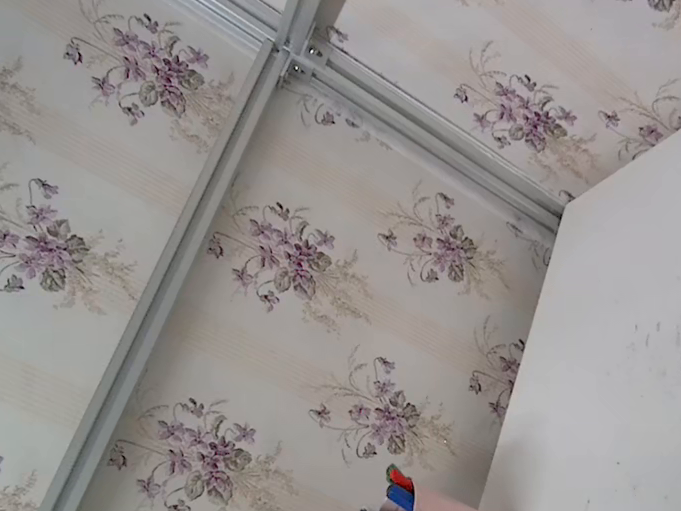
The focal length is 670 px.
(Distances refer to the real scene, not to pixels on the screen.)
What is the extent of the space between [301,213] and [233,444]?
0.848 ft

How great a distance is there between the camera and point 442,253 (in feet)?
2.76

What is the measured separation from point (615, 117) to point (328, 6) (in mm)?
332

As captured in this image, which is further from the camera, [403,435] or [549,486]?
[403,435]

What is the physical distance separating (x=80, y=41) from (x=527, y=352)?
571 millimetres

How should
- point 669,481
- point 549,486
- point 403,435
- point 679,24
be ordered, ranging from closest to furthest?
point 669,481 → point 549,486 → point 679,24 → point 403,435

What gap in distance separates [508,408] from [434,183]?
28.5 cm

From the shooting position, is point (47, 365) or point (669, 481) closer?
point (669, 481)

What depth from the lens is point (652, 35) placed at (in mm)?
644

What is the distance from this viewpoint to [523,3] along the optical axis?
0.69 meters

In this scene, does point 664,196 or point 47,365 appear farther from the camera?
point 47,365

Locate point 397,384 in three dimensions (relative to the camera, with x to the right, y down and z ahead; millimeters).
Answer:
(70, 143, 775)

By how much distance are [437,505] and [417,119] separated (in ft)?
1.50

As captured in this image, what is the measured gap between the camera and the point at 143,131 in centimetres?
77.6

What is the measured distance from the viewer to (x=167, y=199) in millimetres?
759

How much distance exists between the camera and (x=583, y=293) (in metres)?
0.69

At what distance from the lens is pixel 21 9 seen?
77.7 cm

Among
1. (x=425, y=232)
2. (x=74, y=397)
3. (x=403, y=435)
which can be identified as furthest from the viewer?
(x=425, y=232)

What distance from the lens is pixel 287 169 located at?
816 millimetres

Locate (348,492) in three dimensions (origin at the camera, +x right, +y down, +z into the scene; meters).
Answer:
(0.011, 0.247, 0.721)

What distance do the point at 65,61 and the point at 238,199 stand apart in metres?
0.21

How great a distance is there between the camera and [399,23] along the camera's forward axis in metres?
0.77

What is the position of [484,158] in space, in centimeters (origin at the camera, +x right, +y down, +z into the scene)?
(18.6, -10.8, 86.1)
